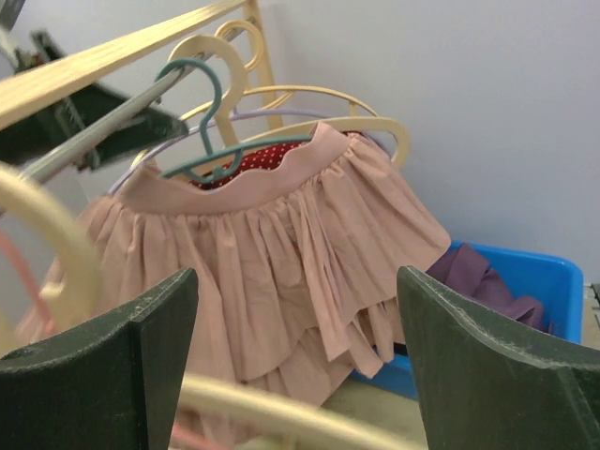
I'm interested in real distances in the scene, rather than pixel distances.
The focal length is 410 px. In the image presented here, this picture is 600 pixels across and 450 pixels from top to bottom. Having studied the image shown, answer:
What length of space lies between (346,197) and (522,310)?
417 mm

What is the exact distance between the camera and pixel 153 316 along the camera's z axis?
0.103 meters

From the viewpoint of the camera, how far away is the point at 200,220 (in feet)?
1.280

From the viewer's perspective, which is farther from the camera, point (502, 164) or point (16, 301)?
point (16, 301)

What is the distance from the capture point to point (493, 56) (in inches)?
24.29

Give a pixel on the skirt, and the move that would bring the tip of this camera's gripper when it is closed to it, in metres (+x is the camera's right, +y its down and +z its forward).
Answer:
(290, 245), offset (-0.009, 0.004, 0.285)

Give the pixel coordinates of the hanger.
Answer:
(210,122)

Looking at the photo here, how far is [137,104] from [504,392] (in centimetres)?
28.4

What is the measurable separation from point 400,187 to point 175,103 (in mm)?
511

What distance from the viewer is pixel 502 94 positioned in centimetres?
64.4

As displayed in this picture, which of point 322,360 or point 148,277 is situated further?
point 322,360

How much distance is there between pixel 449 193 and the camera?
0.767 metres

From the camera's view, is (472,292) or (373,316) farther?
(472,292)

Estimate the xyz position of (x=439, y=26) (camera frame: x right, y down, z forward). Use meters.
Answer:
(0.209, -0.298, 0.612)

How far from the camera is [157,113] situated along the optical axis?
32.9 cm

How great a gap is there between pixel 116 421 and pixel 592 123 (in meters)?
0.770

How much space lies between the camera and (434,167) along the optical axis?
744 millimetres

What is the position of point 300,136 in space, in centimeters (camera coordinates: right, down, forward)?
(0.1, -9.4, 43.4)

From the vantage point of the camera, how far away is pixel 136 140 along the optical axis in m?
0.322
